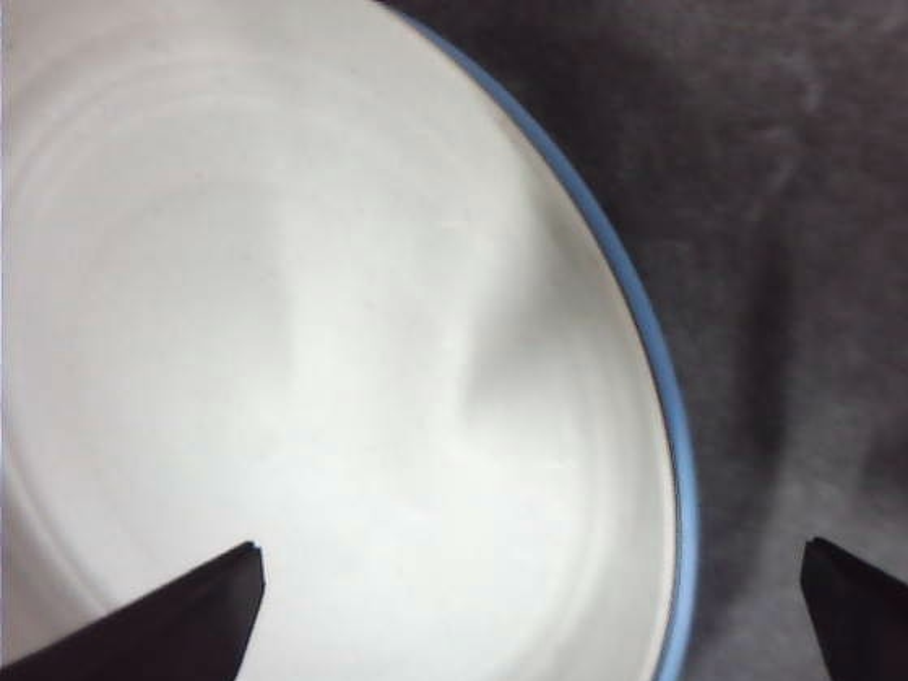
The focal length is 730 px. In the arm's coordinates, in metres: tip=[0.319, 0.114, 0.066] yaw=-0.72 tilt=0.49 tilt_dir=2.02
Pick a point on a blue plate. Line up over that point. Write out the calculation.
Blue plate: pixel (657, 392)
Where the gripper would land: (605, 505)
Offset right in the picture ≈ 0.010 m
Offset up in the picture ≈ 0.026 m
Picture right, in the arm's axes = (cos(yaw), sin(yaw)) = (cos(-0.72), sin(-0.72)) = (0.752, -0.659)
Picture up, in the arm's axes = (-sin(yaw), cos(yaw)) = (0.659, 0.752)
Move = offset right * picture right + offset up * picture up = 0.010 * (0.752, -0.659) + 0.026 * (0.659, 0.752) = (0.025, 0.013) m
Goal = tip + move = (0.319, 0.114) + (0.025, 0.013) = (0.344, 0.127) m
Distance to move = sqrt(0.025^2 + 0.013^2) = 0.028 m
Lined up before the move (within 0.02 m)? 0.028 >= 0.02, so no
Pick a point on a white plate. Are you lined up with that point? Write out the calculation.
White plate: pixel (324, 324)
Where the gripper would land: (605, 505)
Offset right in the picture ≈ -0.074 m
Offset up in the picture ≈ 0.034 m
Picture right, in the arm's axes = (cos(yaw), sin(yaw)) = (cos(-0.72), sin(-0.72)) = (0.752, -0.659)
Picture up, in the arm's axes = (-sin(yaw), cos(yaw)) = (0.659, 0.752)
Move = offset right * picture right + offset up * picture up = -0.074 * (0.752, -0.659) + 0.034 * (0.659, 0.752) = (-0.033, 0.074) m
Goal = tip + move = (0.319, 0.114) + (-0.033, 0.074) = (0.286, 0.188) m
Distance to move = sqrt((-0.033)^2 + 0.074^2) = 0.081 m
Lined up (within 0.02 m)? 0.081 >= 0.02, so no
